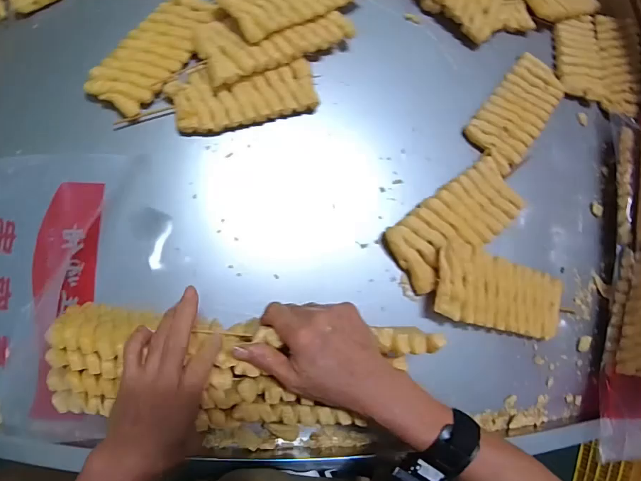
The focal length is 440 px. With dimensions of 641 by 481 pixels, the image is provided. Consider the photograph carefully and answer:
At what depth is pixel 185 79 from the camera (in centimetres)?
41.1

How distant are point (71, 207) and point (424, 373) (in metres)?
0.408

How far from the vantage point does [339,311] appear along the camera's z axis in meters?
0.333

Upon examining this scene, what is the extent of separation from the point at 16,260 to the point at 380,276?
0.389 metres

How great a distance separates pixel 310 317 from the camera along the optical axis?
0.321 metres

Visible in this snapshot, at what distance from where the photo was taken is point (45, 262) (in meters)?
0.389

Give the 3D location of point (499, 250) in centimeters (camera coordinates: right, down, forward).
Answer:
(32.4, 1.5, 74.6)

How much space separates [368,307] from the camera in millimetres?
442

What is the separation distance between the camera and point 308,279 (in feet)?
1.413

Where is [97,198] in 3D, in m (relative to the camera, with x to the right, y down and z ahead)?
(-0.224, -0.045, 0.398)

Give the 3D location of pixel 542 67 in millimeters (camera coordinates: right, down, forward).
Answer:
(298, -233, 497)

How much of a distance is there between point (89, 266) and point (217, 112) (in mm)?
200

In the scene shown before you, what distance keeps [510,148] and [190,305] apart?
1.273 feet

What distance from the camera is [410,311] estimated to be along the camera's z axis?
44.8cm

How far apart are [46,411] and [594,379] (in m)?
0.669

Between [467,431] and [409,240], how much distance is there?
20.0cm

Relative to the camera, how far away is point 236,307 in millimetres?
414

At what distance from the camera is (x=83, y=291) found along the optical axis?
1.279ft
